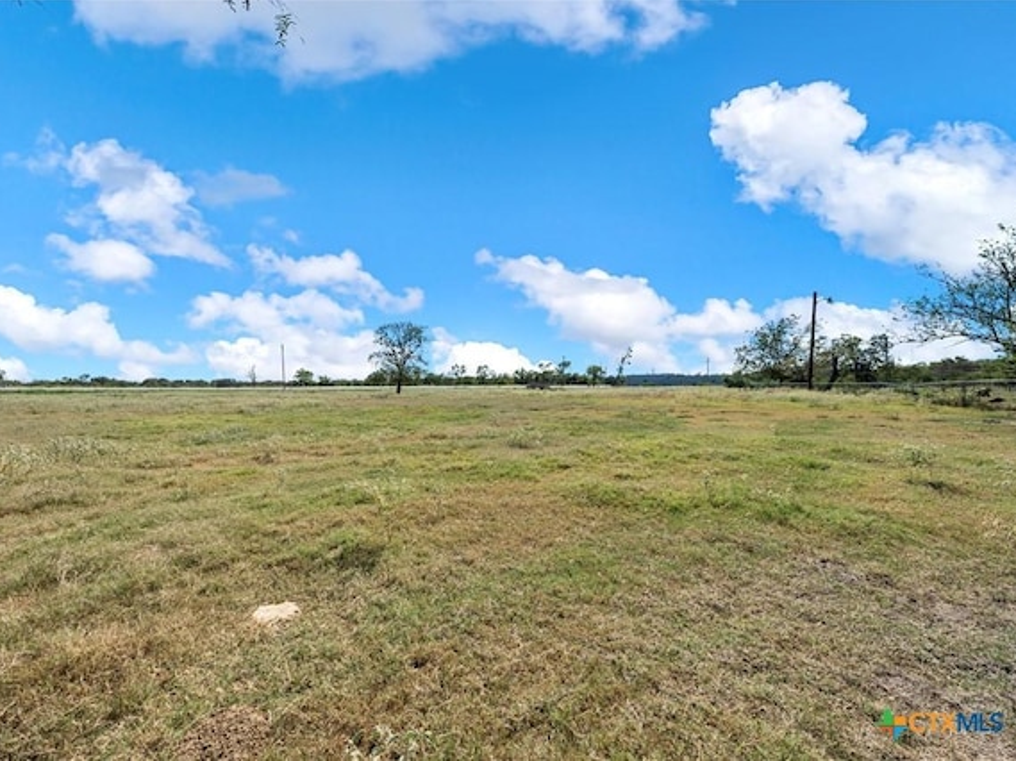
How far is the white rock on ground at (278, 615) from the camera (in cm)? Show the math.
Opposite edges: (251, 616), (300, 610)
Physical size ~ 42.7 cm
Size in the image = sqrt((300 - 251)**2 + (616 - 610)**2) = 49 px
Focal length ~ 520 px
Distance = focal length * physical size / size in the image = 520 * 42.7 / 49 = 453.1 cm
